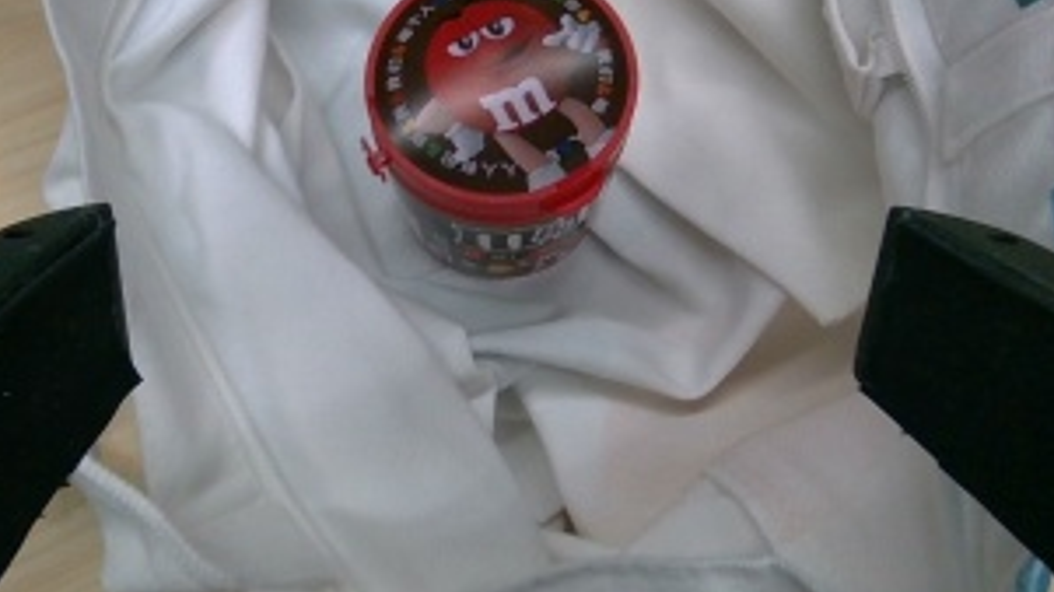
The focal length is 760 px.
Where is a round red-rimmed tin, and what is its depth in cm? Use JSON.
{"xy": [502, 71], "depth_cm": 17.6}
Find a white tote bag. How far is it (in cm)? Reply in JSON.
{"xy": [569, 457], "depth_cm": 20.2}
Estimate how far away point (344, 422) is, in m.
0.173
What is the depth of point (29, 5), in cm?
29.2
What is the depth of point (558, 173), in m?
0.170
